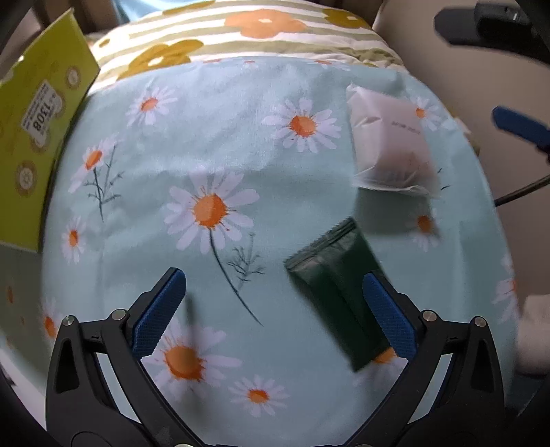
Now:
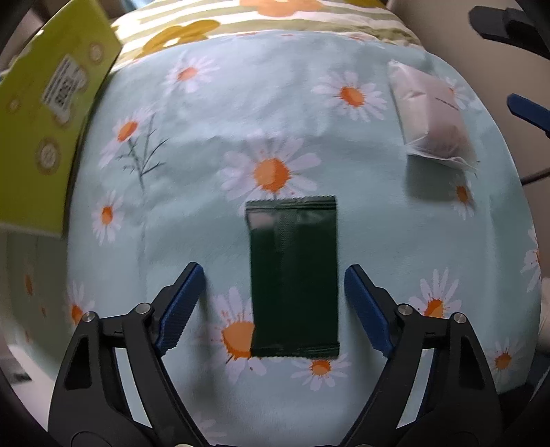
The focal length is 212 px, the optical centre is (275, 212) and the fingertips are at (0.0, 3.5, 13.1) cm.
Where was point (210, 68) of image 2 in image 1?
[169, 99]
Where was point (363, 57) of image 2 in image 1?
[323, 83]
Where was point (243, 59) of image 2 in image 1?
[200, 90]
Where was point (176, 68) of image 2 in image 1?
[141, 98]
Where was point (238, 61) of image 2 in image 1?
[195, 92]
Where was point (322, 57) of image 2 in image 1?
[278, 85]
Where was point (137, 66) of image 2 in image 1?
[109, 93]
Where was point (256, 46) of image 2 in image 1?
[216, 75]
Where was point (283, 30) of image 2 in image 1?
[259, 53]
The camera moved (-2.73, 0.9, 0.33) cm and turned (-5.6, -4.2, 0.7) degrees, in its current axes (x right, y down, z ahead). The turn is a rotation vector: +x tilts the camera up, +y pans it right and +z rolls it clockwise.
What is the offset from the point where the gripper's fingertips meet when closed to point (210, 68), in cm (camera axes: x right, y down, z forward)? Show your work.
Same point in image 1: (169, 99)
Lens distortion: too large to triangulate
Estimated depth ≈ 14.0 cm
Right of the camera ≈ -5.3 cm
Down from the camera ≈ -11.9 cm
Offset = (right, down, depth) - fingertips = (-5.3, -11.9, 14.0) - (0.0, 3.5, 13.1) = (-5.3, -15.4, 0.9) cm
Between the fingers? no
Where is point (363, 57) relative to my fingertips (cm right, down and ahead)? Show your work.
Same point in image 1: (323, 83)
Lens distortion: too large to triangulate
Estimated depth ≈ 14.3 cm
Right of the camera ≈ 8.1 cm
Down from the camera ≈ -14.2 cm
Offset = (right, down, depth) - fingertips = (8.1, -14.2, 14.3) - (0.0, 3.5, 13.1) = (8.1, -17.7, 1.2) cm
Between the fingers? no
